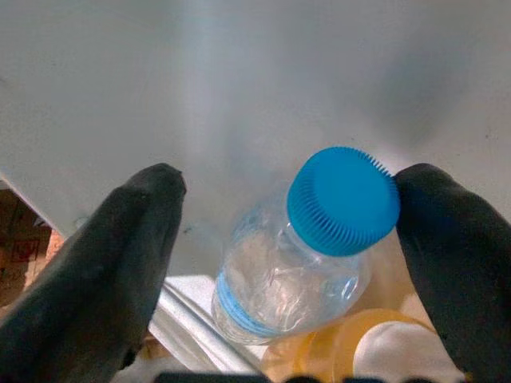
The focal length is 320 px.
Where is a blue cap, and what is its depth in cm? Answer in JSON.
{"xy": [343, 195], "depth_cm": 8.0}
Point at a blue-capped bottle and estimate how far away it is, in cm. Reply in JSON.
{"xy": [295, 270], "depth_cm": 9.8}
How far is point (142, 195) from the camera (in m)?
0.074
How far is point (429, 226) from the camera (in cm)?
7.8
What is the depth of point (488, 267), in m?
0.063
